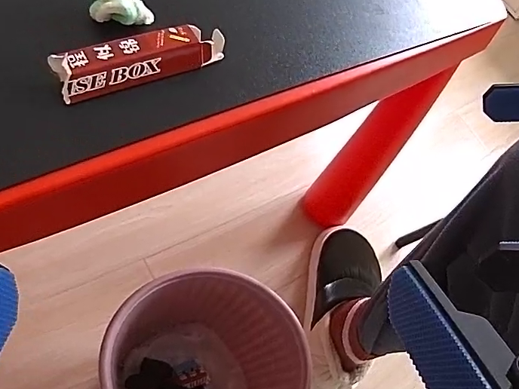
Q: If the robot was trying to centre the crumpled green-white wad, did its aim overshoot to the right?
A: Yes.
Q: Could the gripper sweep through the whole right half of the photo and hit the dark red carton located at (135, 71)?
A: No.
